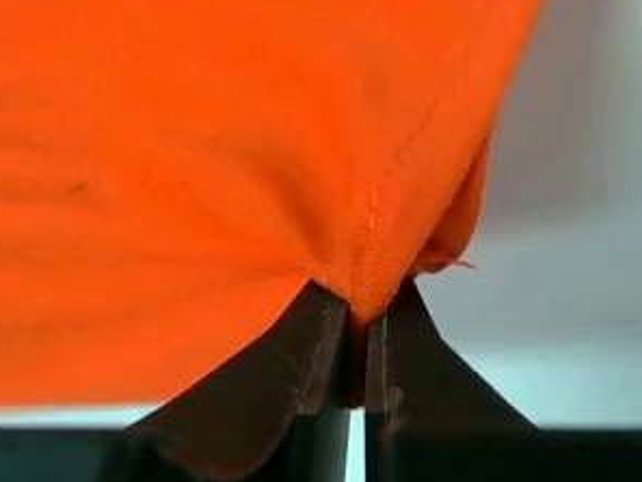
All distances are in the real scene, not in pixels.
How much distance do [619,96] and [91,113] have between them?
0.530 ft

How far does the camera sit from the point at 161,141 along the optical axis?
0.813 feet

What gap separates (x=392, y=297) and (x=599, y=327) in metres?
0.18

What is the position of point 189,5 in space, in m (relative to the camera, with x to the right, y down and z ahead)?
(-0.037, -0.067, 0.242)

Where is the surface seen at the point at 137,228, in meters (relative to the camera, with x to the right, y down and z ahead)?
(-0.053, -0.004, 0.252)

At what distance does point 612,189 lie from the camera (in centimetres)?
26.8

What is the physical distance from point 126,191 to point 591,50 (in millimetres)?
149

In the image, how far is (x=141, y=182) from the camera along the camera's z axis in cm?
25.1

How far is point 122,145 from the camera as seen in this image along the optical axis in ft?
0.83

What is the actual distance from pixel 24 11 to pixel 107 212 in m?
0.07

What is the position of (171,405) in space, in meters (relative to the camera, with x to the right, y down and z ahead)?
(-0.015, 0.017, 0.089)

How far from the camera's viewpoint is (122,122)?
9.90 inches

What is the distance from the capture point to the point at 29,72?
258 millimetres

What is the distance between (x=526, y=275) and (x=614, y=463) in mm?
262

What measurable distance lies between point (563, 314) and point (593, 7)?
0.340 ft

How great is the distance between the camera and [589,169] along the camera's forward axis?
270 millimetres

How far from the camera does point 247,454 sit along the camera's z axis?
0.07 metres

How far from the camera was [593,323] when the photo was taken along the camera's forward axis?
11.16 inches
